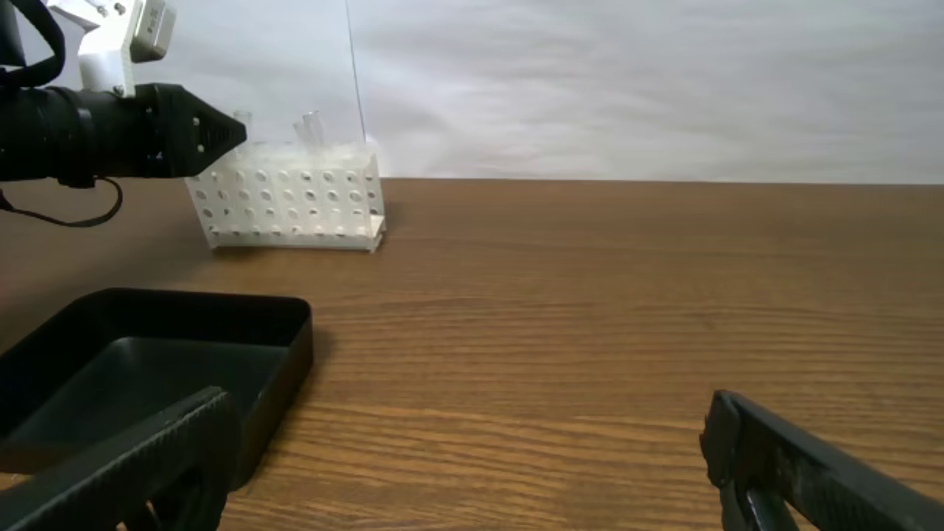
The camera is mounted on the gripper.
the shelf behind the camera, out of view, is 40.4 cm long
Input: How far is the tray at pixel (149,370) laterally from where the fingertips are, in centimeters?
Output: left: 23.6 cm
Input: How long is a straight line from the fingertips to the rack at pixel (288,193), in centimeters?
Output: roughly 41.6 cm
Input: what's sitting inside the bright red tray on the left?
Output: the tray is black, and looks empty
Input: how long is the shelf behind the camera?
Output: the shelf is 40.4 cm long.
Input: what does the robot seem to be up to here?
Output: probably handling clear tubes from the holder
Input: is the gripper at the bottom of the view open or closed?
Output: wide open
